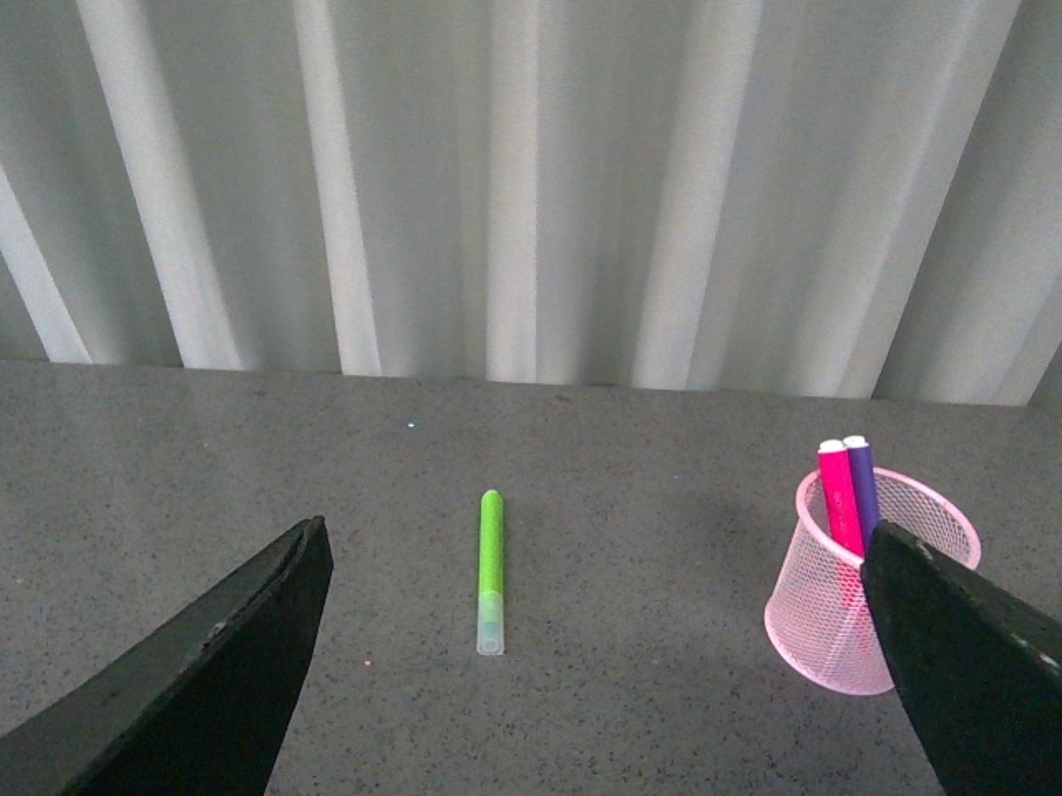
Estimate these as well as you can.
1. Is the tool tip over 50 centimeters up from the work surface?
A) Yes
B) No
B)
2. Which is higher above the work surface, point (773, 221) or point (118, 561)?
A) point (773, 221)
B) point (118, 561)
A)
